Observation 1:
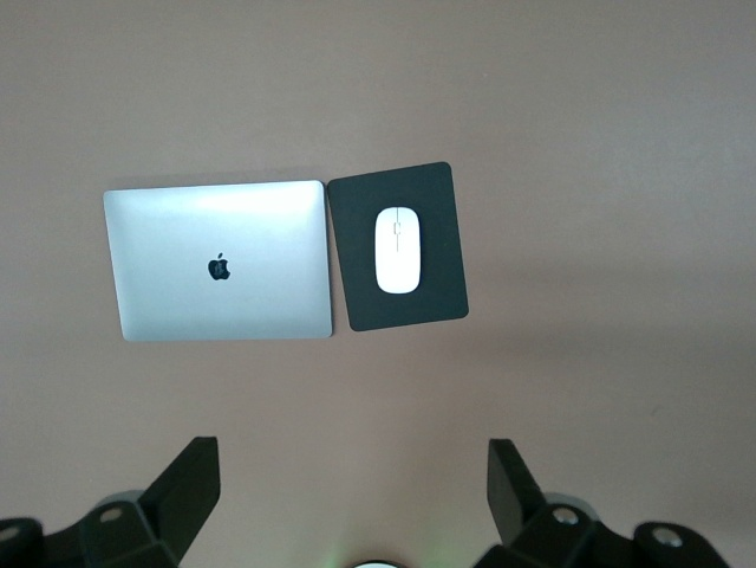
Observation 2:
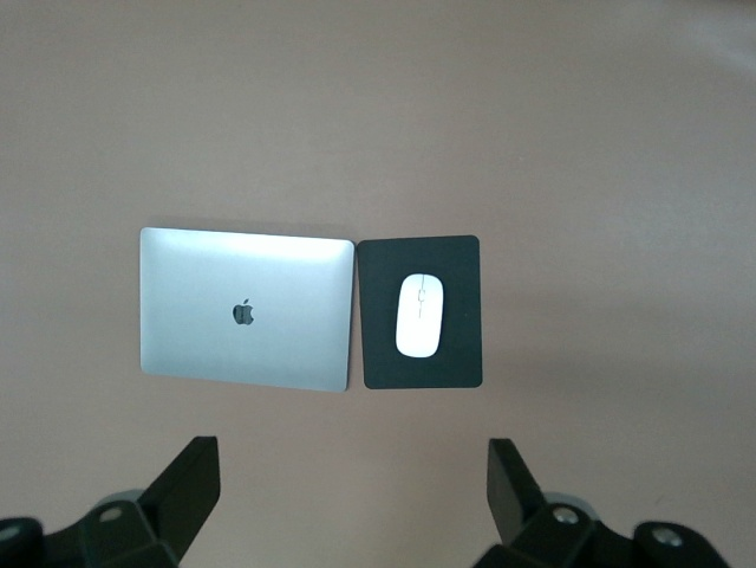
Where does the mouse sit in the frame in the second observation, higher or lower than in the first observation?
lower

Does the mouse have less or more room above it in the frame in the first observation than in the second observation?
less

